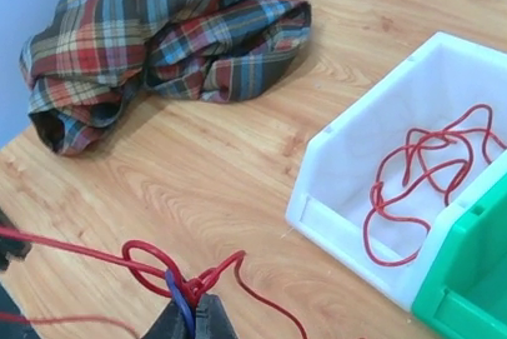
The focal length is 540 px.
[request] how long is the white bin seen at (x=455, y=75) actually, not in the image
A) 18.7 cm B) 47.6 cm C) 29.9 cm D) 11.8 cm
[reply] A) 18.7 cm
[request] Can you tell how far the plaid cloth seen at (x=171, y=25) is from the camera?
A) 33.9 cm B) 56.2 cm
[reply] B) 56.2 cm
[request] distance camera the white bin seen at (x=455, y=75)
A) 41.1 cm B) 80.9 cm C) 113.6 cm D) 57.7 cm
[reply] A) 41.1 cm
